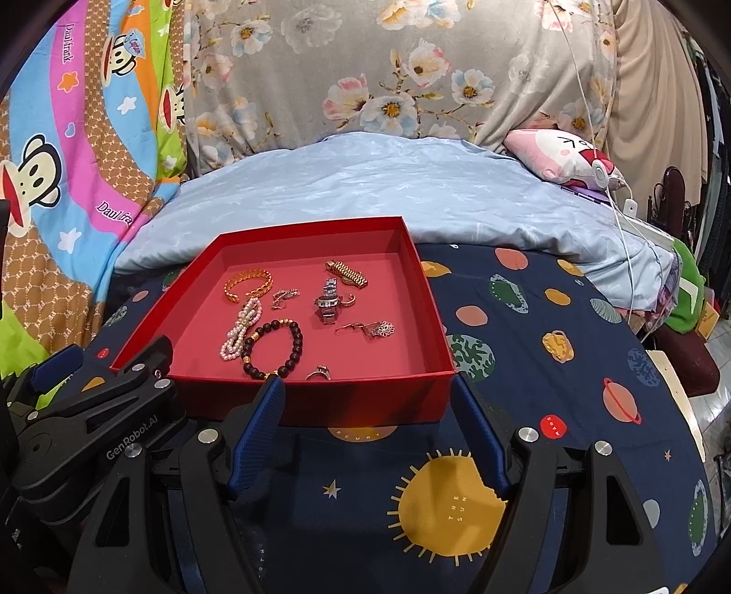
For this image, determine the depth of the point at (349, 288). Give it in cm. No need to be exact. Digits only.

30

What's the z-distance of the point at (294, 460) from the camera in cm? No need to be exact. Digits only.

15

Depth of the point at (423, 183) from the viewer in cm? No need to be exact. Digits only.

53

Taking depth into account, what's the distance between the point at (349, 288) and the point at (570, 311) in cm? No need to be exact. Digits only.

24

